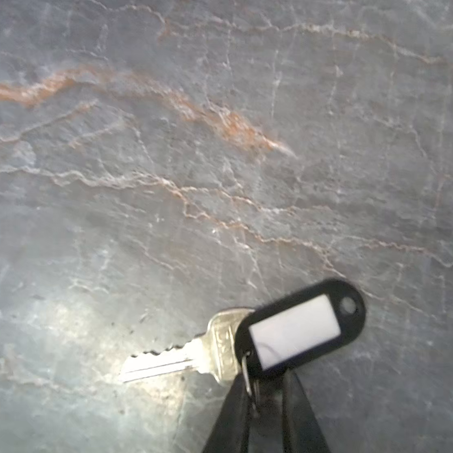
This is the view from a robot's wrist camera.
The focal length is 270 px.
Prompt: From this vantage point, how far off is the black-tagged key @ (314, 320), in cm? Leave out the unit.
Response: 9.7

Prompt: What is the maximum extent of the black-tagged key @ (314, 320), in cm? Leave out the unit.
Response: 4.9

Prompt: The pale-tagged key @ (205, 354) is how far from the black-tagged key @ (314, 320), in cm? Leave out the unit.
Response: 4.1

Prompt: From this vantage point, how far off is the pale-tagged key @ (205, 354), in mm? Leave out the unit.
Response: 98

